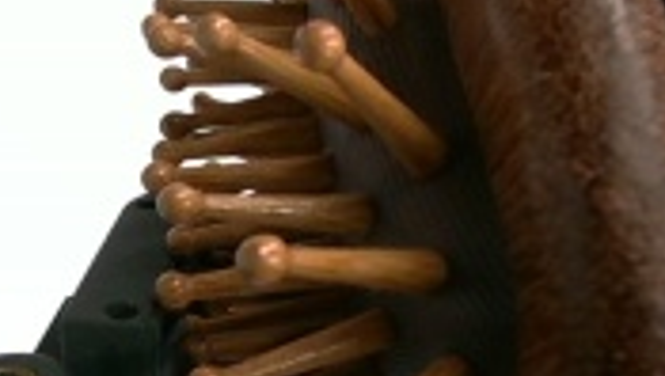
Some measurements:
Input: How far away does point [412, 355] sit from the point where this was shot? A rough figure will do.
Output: 8 cm
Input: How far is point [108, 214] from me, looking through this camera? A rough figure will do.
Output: 32 cm
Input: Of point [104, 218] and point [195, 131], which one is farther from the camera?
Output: point [104, 218]
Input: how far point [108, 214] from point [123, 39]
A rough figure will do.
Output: 10 cm
